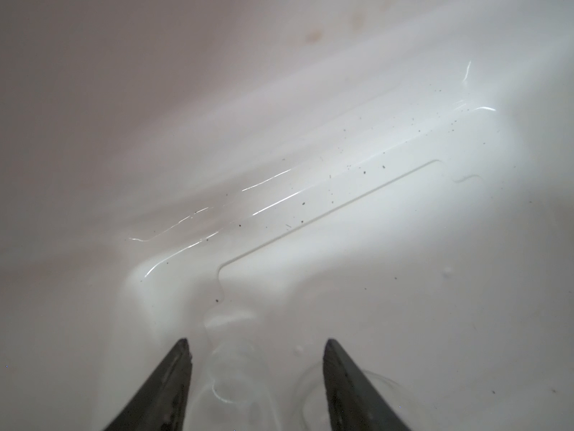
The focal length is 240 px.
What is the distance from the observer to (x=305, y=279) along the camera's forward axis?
0.534 ft

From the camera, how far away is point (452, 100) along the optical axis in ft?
0.59

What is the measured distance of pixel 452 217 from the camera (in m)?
0.18

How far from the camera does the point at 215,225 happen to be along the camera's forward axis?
0.507 ft

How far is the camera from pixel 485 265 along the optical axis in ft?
0.60

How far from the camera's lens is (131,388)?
144 mm

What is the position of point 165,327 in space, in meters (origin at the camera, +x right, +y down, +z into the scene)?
(-0.078, 0.067, 0.146)

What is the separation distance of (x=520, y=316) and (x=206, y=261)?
0.700 feet

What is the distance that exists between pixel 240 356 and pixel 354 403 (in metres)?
0.11

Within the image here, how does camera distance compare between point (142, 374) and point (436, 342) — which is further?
point (436, 342)

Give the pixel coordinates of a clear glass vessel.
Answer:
(229,376)

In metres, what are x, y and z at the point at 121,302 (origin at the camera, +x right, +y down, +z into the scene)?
(-0.109, 0.053, 0.145)

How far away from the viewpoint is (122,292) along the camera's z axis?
145 millimetres

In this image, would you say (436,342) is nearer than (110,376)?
No

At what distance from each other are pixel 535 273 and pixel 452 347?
0.07 m

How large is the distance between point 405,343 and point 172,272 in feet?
0.53

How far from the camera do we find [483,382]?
0.18 meters
